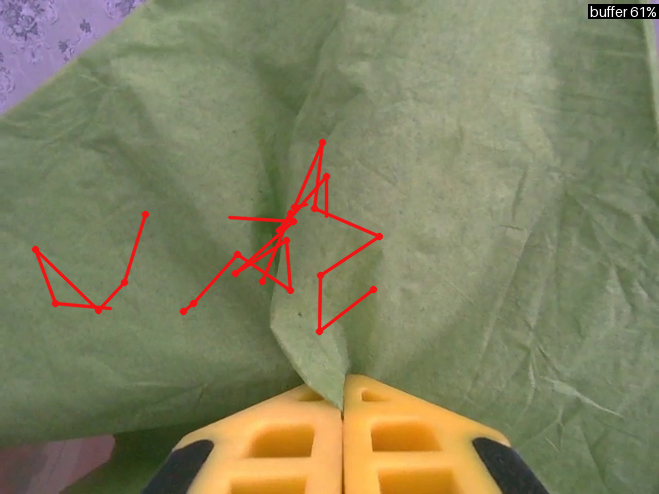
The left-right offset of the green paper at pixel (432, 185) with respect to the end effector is 2.6 cm to the right.
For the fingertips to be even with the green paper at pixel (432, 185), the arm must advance 4.1 cm.
